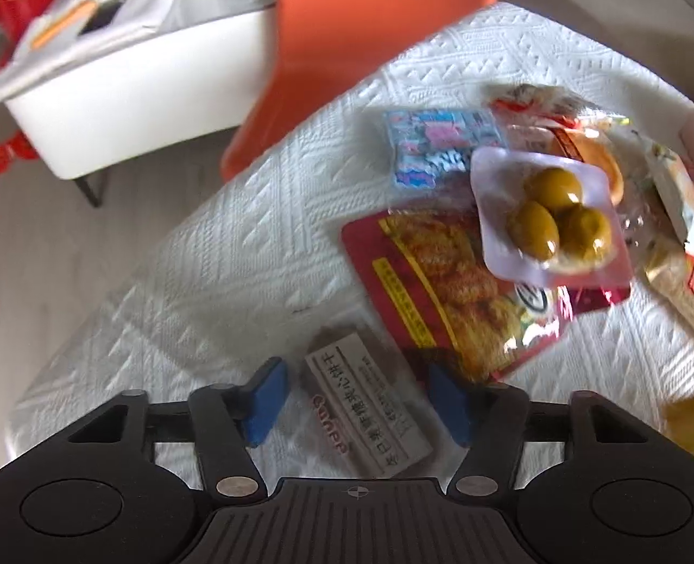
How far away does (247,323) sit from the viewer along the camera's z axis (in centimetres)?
17.7

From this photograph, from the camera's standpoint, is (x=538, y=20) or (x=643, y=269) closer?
(x=643, y=269)

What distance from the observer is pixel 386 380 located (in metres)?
0.17

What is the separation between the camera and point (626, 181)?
0.20 m

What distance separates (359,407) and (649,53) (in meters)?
0.75

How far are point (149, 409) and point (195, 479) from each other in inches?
3.13

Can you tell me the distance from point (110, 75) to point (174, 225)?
14.16 inches

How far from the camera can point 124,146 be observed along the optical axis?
68.7cm

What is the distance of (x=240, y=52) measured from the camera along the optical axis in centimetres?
58.3

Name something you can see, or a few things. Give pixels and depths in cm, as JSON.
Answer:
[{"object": "red packet", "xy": [442, 292], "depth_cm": 17.1}, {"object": "white tablecloth", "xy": [225, 260], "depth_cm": 19.1}, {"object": "white label", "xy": [369, 409], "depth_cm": 16.1}, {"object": "orange chair", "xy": [377, 10], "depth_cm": 49.7}, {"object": "blue packet", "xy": [437, 146], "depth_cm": 20.2}]

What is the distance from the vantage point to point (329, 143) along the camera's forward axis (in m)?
0.22

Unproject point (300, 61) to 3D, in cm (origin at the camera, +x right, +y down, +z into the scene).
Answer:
(-7.6, -35.0, 57.5)

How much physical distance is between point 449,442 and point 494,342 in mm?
46

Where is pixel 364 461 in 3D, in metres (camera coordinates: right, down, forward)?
(0.007, 0.072, 0.151)

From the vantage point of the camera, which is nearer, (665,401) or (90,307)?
(665,401)

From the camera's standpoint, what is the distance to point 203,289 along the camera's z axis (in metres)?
0.18

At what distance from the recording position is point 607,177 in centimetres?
18.3
